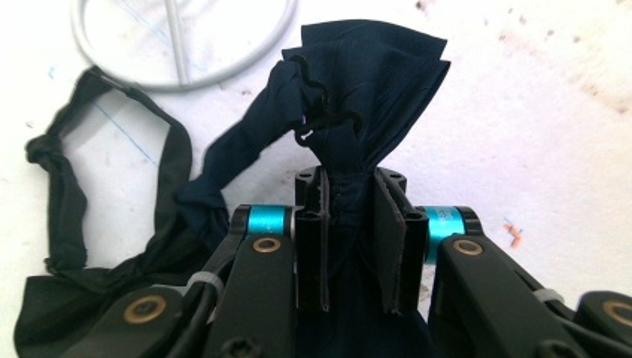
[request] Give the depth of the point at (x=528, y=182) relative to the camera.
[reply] 15.7 cm.
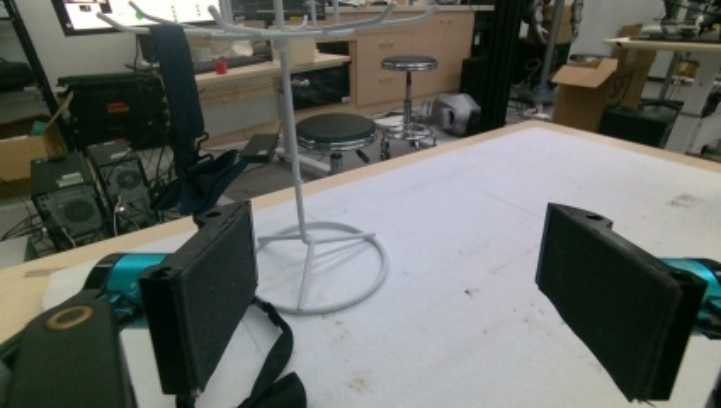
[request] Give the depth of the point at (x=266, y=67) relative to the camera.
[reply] 149.4 cm.
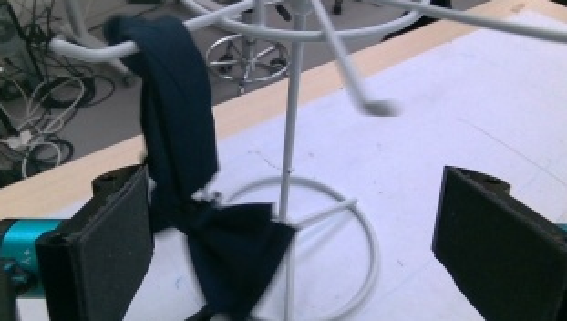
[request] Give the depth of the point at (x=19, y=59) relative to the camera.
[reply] 134.4 cm.
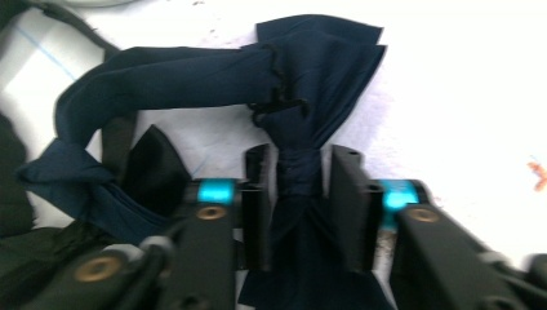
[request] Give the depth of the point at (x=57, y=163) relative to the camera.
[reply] 7.9 cm.
